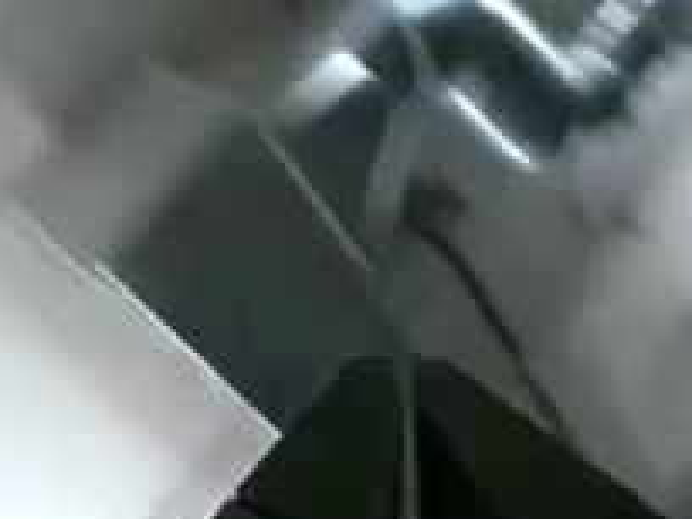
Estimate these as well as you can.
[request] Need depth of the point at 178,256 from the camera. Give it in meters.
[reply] Its depth is about 1.676 m.
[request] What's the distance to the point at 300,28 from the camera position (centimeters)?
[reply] 179.4 cm.
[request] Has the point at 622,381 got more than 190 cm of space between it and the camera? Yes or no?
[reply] Yes
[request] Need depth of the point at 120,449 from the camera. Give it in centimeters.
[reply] Approximately 185.2 cm.
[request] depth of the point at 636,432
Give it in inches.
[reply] Roughly 112.2 in.
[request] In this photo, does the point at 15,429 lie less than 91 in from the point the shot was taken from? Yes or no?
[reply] Yes
